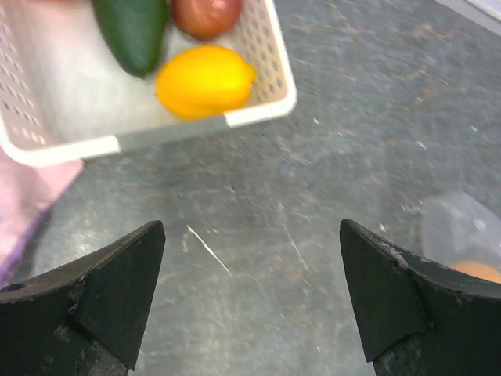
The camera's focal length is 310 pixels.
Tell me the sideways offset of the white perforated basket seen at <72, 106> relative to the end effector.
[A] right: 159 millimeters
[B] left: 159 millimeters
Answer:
[B]
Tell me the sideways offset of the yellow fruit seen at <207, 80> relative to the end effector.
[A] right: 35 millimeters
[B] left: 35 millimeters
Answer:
[B]
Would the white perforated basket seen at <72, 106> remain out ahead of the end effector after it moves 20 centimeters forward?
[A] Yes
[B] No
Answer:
[B]
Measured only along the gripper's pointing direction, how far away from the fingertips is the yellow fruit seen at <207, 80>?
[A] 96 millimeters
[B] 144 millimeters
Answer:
[B]
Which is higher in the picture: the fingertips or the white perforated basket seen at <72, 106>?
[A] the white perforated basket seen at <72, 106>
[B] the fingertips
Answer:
[A]
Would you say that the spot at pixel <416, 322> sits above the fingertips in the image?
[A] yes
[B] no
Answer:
[B]
